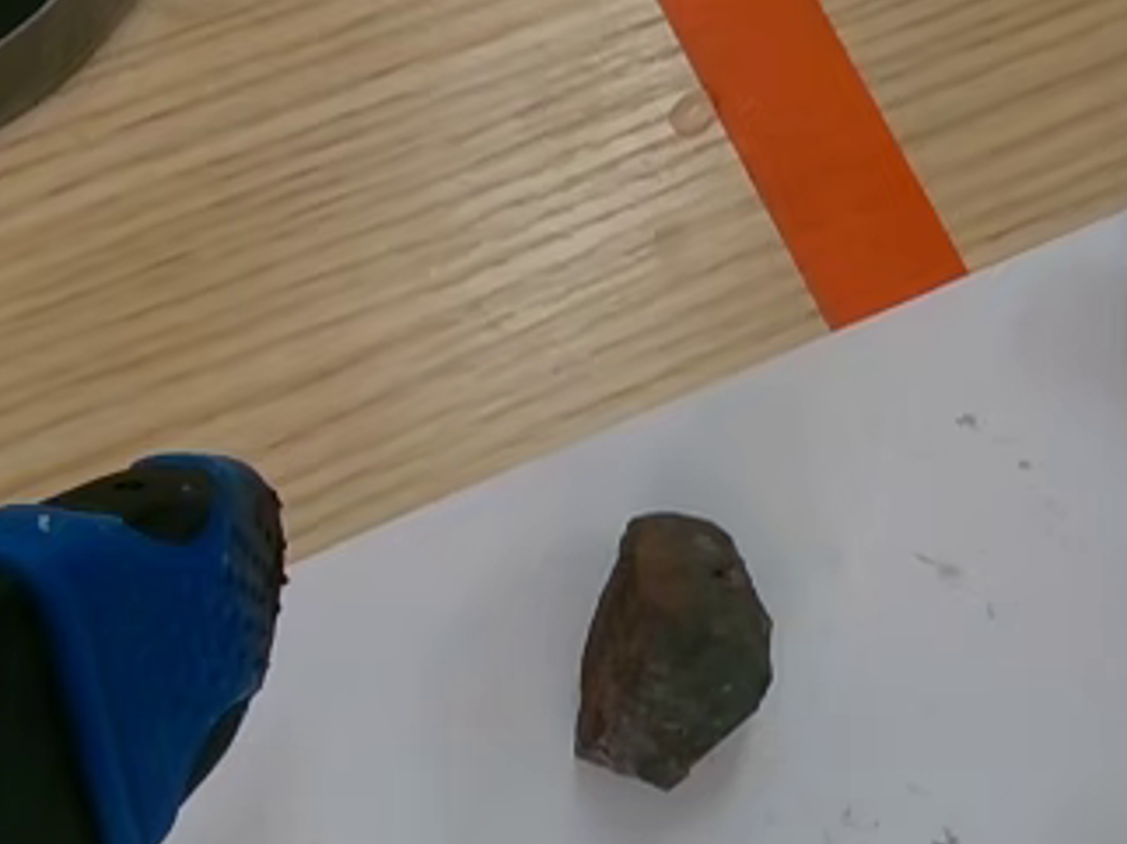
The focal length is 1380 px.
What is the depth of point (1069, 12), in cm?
18.4
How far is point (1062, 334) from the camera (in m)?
0.171
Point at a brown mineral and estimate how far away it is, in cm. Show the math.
Position in the image: (680, 628)
Edges: (636, 775), (723, 534)
Size in the image = √((723 - 636)² + (775 - 534)²) = 256 px
Physical size ≈ 2.6 cm
Distance = focal length · physical size / size in the image = 1380 · 2.6 / 256 = 14.0 cm
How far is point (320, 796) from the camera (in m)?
0.145
